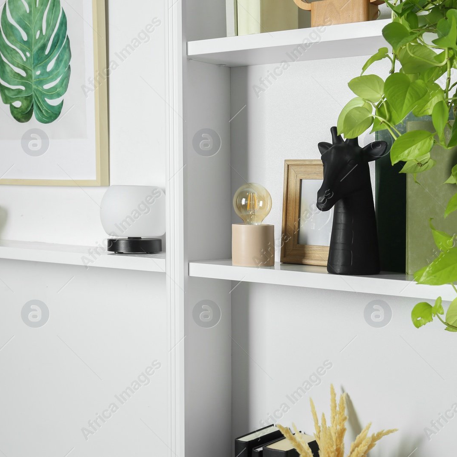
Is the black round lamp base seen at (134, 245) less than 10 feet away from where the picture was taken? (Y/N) Y
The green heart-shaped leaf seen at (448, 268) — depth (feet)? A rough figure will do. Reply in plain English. By my estimate, the green heart-shaped leaf seen at (448, 268) is 4 feet from the camera.
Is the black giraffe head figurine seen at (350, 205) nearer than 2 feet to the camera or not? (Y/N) N
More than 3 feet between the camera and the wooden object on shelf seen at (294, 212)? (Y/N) Y
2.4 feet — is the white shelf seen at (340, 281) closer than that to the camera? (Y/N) N
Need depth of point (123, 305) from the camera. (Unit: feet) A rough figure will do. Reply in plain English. Point (123, 305) appears at a camera distance of 7 feet.
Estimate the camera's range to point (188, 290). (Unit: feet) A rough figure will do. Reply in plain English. Seen from the camera, point (188, 290) lies at a depth of 6 feet.
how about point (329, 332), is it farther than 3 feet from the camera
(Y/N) Y
